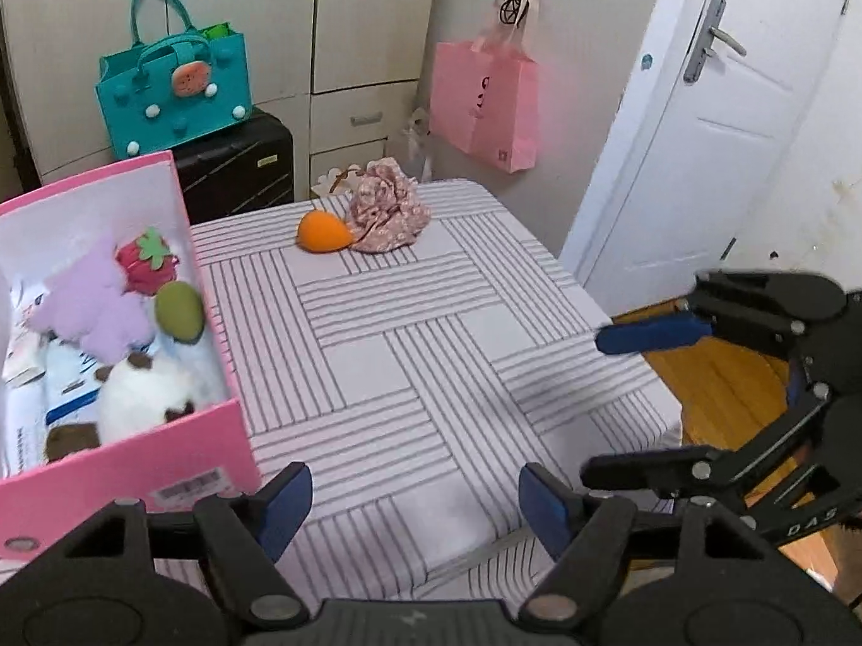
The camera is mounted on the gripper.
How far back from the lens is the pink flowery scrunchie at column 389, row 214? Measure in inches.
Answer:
18.0 inches
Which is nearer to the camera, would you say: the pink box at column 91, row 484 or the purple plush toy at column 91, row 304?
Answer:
the pink box
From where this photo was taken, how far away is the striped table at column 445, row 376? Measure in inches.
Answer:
14.9 inches
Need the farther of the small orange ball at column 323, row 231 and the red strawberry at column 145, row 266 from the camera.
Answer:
the small orange ball
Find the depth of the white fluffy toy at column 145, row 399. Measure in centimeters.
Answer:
24.7 centimeters
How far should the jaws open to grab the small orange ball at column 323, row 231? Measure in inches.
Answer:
2.1 inches
